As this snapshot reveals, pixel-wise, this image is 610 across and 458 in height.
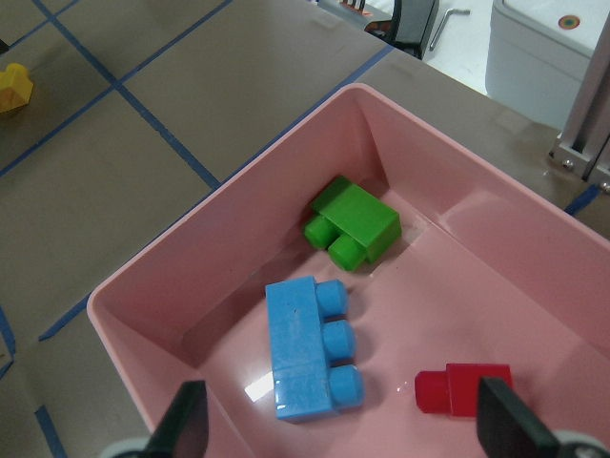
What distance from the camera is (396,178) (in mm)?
365

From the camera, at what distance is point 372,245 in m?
0.336

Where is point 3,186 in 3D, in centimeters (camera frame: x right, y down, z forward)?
(-35.6, -5.0, 51.8)

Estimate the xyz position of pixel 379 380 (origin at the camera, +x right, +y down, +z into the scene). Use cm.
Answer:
(5.2, 10.8, 31.7)

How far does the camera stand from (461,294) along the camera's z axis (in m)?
0.329

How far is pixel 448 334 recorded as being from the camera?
0.319 meters

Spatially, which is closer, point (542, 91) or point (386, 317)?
point (386, 317)

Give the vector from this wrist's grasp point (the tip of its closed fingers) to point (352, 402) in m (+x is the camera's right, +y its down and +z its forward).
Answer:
(0.018, 0.058, 0.135)

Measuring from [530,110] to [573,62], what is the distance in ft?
0.244

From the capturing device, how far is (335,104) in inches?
12.67

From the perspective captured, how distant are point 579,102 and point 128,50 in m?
0.528

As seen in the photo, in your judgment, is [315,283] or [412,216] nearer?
[315,283]

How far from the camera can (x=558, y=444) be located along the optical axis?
10.9 cm

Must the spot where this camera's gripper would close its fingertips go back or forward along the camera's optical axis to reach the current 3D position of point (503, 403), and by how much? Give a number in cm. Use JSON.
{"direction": "back", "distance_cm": 3.5}

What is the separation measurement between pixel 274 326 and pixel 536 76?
344 mm

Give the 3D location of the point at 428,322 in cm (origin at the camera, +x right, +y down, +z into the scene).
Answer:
(8.9, 6.8, 32.6)

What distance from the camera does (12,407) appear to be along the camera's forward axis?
15.01 inches

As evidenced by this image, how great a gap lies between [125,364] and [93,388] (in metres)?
0.141

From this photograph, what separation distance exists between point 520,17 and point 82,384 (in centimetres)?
50.4

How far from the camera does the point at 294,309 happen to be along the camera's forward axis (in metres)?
0.322

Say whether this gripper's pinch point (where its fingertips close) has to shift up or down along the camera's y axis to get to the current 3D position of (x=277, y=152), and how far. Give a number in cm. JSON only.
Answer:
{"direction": "up", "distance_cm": 11.2}

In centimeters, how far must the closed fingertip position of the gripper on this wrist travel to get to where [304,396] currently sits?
14.3

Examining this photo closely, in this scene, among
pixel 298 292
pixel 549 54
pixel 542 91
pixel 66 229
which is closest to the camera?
pixel 298 292

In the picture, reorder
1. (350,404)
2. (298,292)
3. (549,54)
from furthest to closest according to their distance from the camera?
(549,54), (298,292), (350,404)

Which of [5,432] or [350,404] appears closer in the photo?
[350,404]

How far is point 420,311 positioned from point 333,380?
0.281 feet

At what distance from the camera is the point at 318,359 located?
0.302 meters
